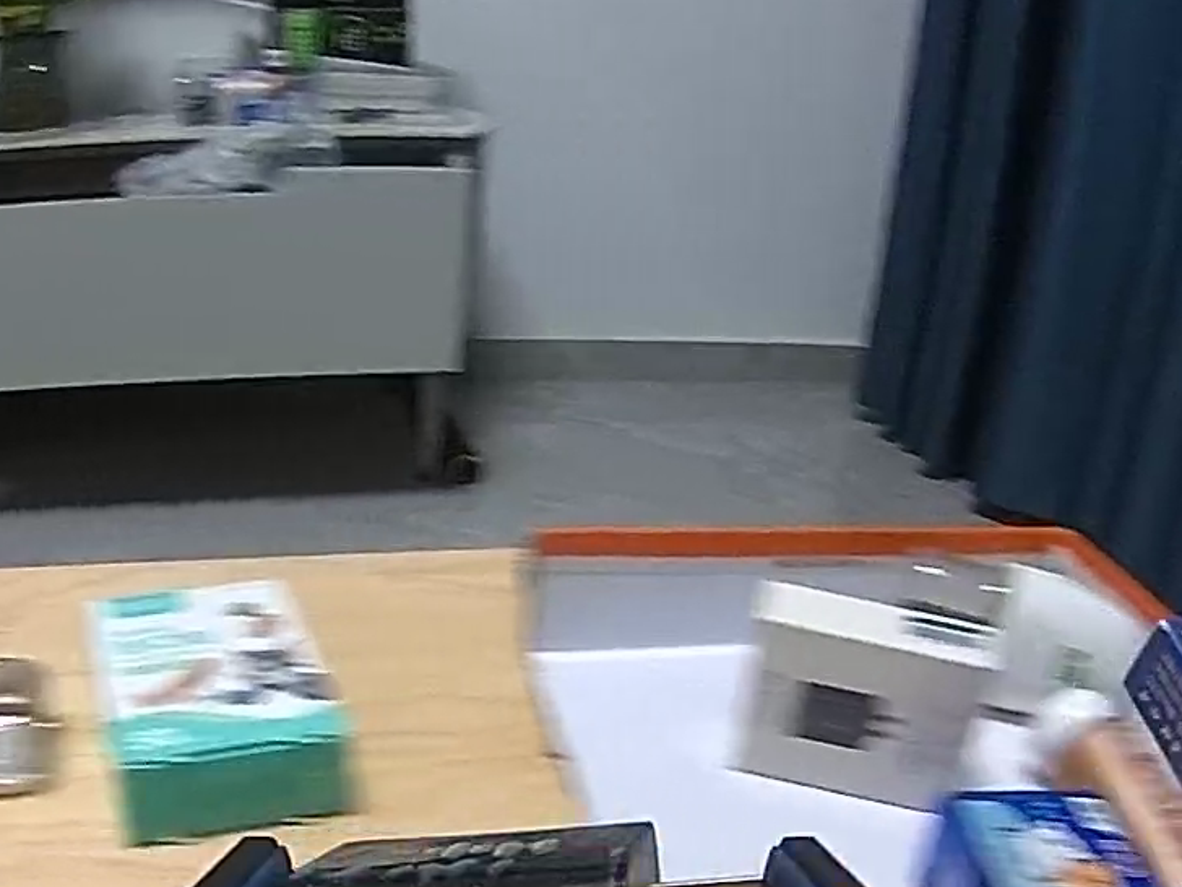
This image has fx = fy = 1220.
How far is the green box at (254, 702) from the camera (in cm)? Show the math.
True size: about 7.1 cm
Edge pixels: (102, 726), (337, 690)
Apparent size = sqrt((337 - 102)^2 + (726 - 690)^2) = 238 px
Depth = focal length * true size / apparent size = 1220 * 7.1 / 238 = 36.4 cm
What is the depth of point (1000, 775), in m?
0.39
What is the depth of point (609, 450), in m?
1.65
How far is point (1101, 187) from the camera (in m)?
1.34
